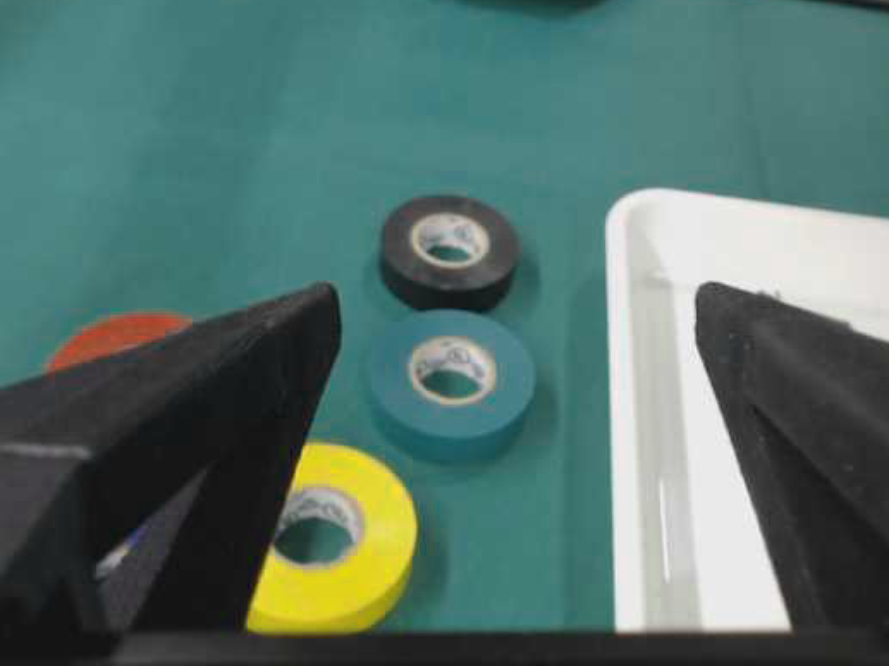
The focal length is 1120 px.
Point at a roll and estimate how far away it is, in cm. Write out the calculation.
Position in the image: (444, 425)
Endpoints: (372, 386), (533, 386)
Apparent span = 533 − 372 = 161 px
Real span ≈ 6.6 cm
Depth = focal length × real span / apparent span = 1120 × 6.6 / 161 = 45.9 cm
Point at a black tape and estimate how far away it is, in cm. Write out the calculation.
Position in the image: (449, 245)
Endpoints: (382, 251), (518, 255)
Apparent span = √((518 − 382)² + (255 − 251)²) = 136 px
Real span ≈ 6.2 cm
Depth = focal length × real span / apparent span = 1120 × 6.2 / 136 = 51.1 cm
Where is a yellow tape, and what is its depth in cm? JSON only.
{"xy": [341, 486], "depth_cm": 41.4}
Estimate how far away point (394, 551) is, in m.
0.397
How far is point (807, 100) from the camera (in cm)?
68.8
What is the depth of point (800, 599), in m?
0.118
